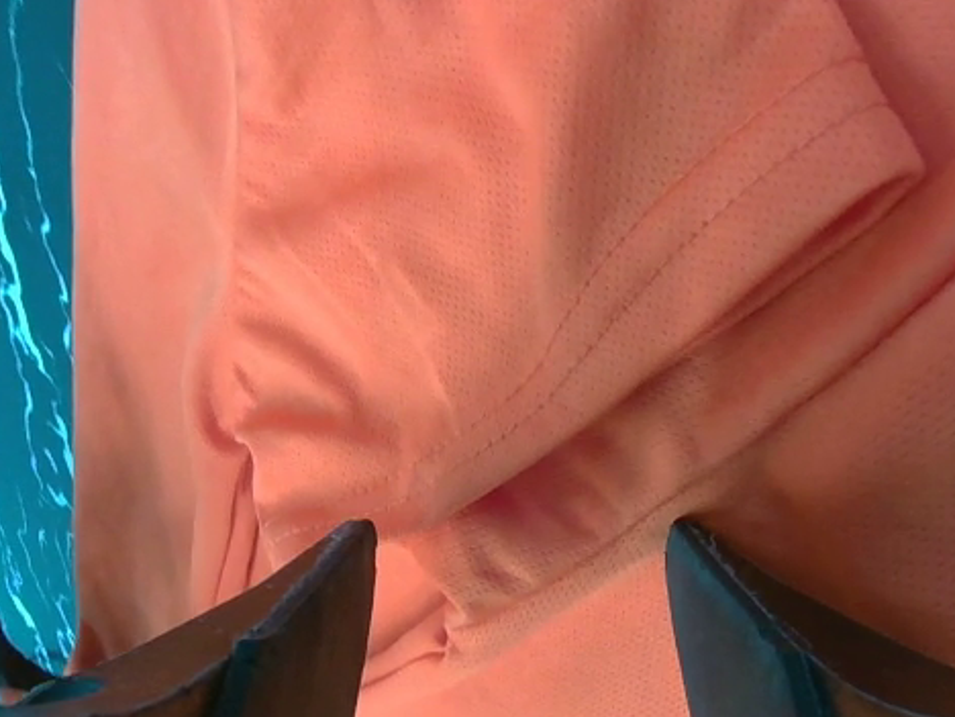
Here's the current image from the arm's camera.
Distance, please: fingertips to the orange cloth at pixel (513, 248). Use centimeters. Return JSON.
=> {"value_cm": 5.3}
